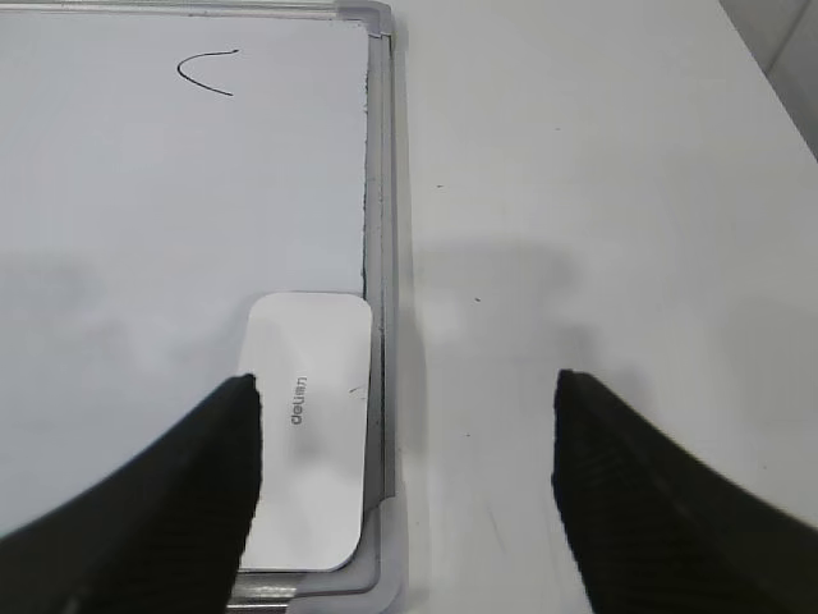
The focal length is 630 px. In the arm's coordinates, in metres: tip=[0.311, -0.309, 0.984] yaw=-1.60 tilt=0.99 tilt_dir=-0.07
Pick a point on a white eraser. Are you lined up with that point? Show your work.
White eraser: pixel (315, 422)
Going straight down, the gripper lands at: (373, 567)
Error right in the picture ≈ -0.029 m
Error up in the picture ≈ 0.057 m
Picture right, in the arm's axes = (cos(yaw), sin(yaw)) = (cos(-1.60), sin(-1.60)) = (-0.029, -1.000)
Picture up, in the arm's axes = (-sin(yaw), cos(yaw)) = (1.000, -0.029)
Move = error right × picture right + error up × picture up = -0.029 × (-0.029, -1.000) + 0.057 × (1.000, -0.029) = (0.058, 0.027) m
Goal = tip + move = (0.311, -0.309) + (0.058, 0.027) = (0.369, -0.282) m
Distance to move = √(0.058² + 0.027²) = 0.064 m
Lined up (within 0.02 m)? 0.064 ≥ 0.02, so no
